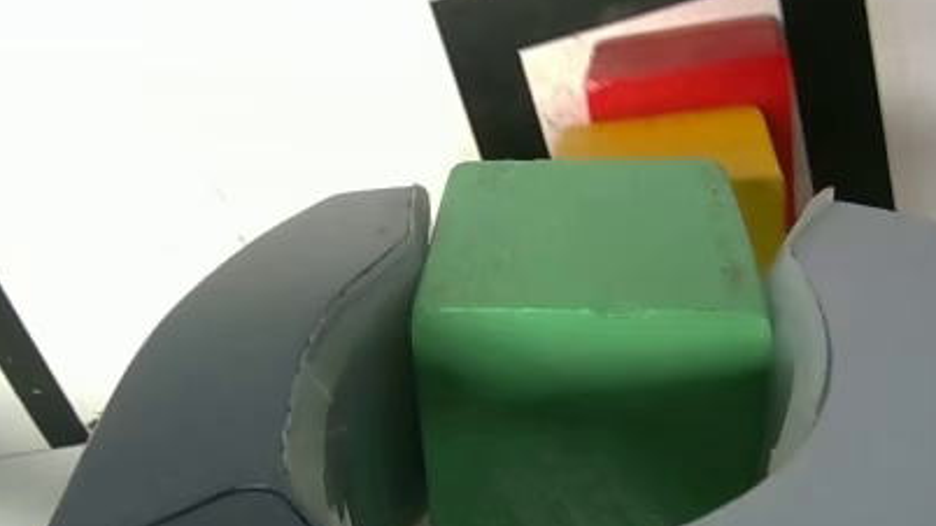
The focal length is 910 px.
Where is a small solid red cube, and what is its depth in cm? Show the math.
Location: (706, 66)
Endpoints: (587, 102), (792, 102)
Apparent size = 792 - 587 = 205 px
True size ~ 4.0 cm
Depth = focal length * true size / apparent size = 910 * 4.0 / 205 = 17.8 cm
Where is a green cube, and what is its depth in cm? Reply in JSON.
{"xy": [592, 327], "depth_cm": 9.6}
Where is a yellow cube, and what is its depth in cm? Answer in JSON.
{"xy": [727, 136], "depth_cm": 17.2}
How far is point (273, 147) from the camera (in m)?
0.26
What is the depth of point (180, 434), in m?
0.08
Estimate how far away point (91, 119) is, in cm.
26.3
